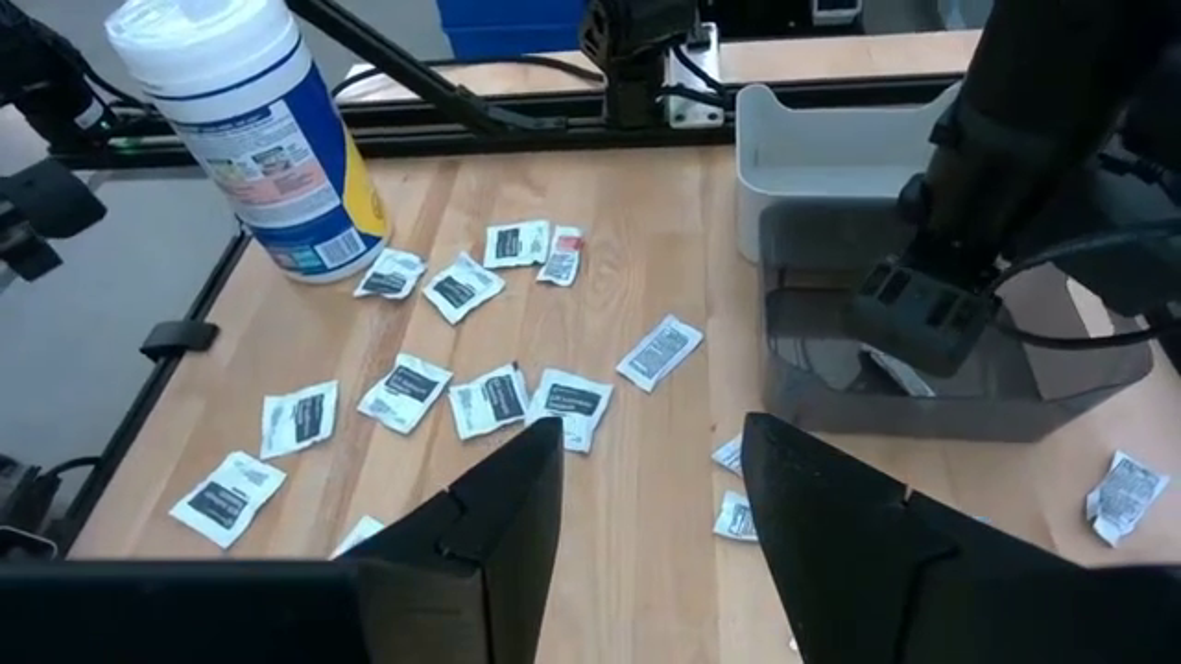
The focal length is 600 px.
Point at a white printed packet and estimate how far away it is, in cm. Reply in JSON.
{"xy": [572, 397], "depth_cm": 41.7}
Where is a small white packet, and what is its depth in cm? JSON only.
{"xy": [670, 342], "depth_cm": 43.8}
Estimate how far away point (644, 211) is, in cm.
52.5
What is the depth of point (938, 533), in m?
0.063
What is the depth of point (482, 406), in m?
0.420
